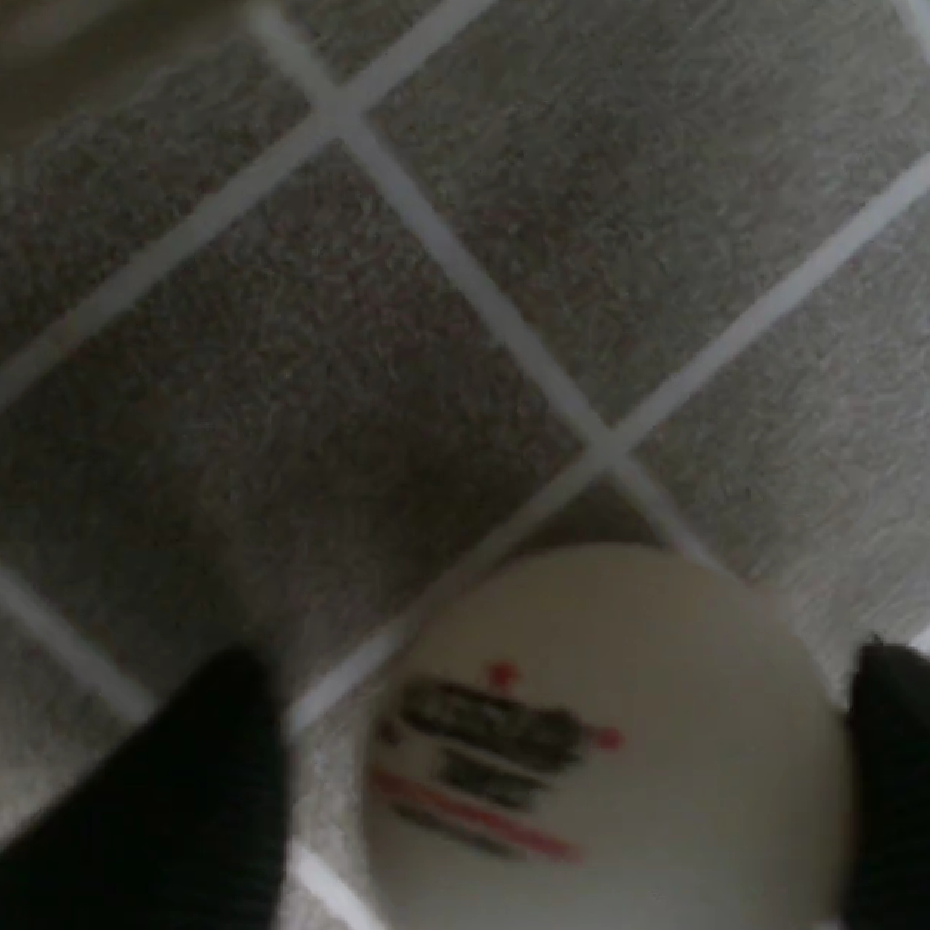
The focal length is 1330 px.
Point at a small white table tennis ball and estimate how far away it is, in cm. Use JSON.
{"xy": [609, 776], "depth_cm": 9.1}
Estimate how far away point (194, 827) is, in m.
0.09
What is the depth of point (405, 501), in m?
0.12
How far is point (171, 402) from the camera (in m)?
0.11
